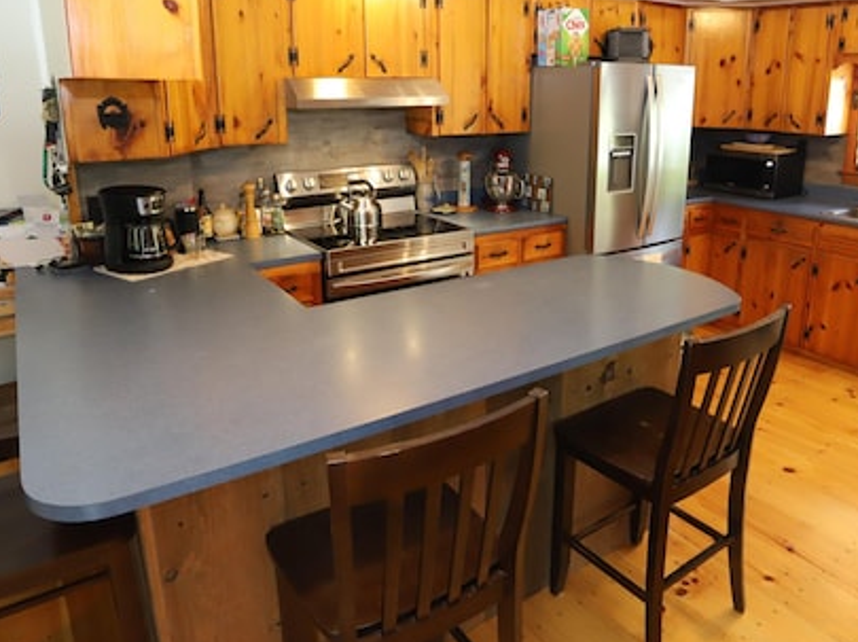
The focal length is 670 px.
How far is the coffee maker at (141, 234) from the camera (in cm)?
250.4
